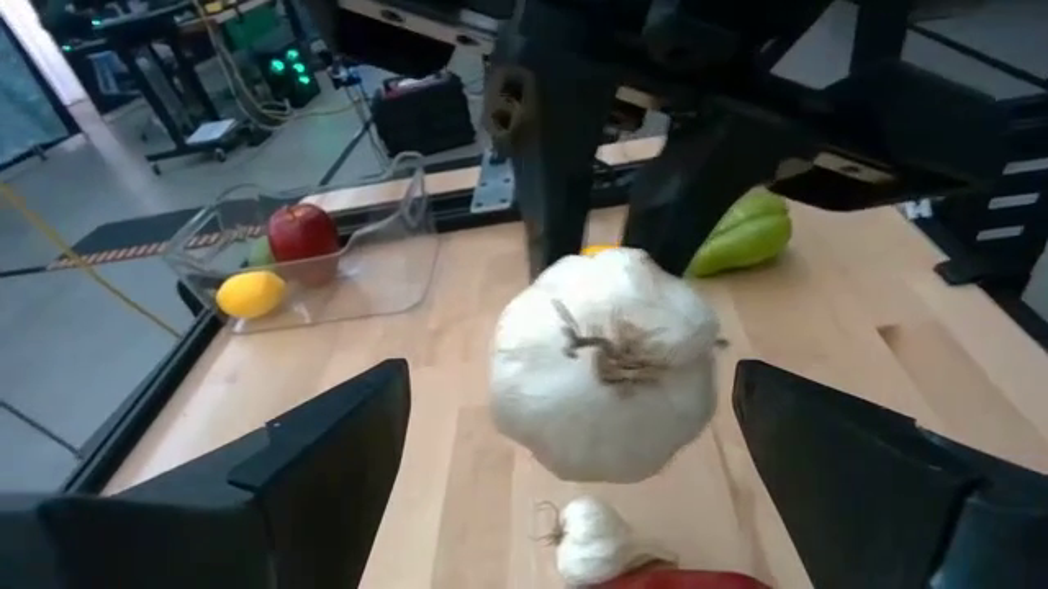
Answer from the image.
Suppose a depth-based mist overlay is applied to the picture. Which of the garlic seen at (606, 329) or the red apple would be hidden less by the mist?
The garlic.
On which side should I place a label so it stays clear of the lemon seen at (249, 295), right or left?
Right.
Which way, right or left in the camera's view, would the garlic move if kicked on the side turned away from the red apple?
Left.
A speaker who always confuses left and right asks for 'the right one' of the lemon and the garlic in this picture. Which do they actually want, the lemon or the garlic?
The lemon.
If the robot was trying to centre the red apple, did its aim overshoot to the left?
No.
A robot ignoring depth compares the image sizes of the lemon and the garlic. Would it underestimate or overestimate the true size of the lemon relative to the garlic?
Underestimate.
